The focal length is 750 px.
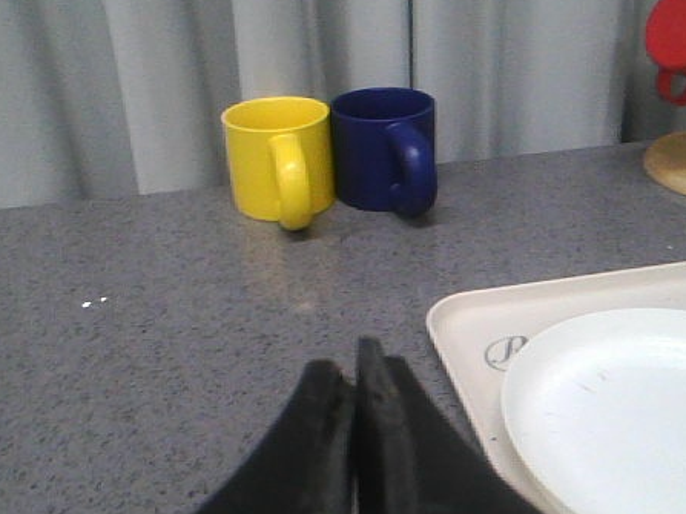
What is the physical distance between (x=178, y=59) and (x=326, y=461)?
0.601m

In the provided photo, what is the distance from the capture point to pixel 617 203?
1.996 feet

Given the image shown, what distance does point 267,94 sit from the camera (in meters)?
0.657

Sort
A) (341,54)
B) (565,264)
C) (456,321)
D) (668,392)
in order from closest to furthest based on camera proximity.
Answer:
(668,392) < (456,321) < (565,264) < (341,54)

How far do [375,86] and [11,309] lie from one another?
345 millimetres

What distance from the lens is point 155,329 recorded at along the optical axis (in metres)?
0.491

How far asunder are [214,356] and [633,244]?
0.310 meters

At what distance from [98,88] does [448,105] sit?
311mm

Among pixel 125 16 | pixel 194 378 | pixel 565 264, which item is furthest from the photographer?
pixel 125 16

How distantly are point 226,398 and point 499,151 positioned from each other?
1.344ft

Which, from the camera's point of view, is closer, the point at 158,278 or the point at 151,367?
the point at 151,367

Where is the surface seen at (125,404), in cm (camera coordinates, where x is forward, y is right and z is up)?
(42.7, -12.2, -8.2)

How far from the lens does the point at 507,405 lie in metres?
0.381

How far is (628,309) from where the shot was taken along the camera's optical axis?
1.447 feet

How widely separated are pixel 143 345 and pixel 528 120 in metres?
0.416

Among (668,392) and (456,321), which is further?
(456,321)

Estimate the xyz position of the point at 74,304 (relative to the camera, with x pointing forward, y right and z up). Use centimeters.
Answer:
(52.4, -18.5, -3.3)

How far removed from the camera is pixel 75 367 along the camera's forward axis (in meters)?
0.460

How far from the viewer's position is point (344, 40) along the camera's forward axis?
0.652m

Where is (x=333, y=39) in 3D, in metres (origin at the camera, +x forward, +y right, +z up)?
(0.660, -0.008, 0.192)

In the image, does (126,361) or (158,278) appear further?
(158,278)

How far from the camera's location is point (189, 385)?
437 millimetres

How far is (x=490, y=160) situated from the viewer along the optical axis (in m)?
0.705
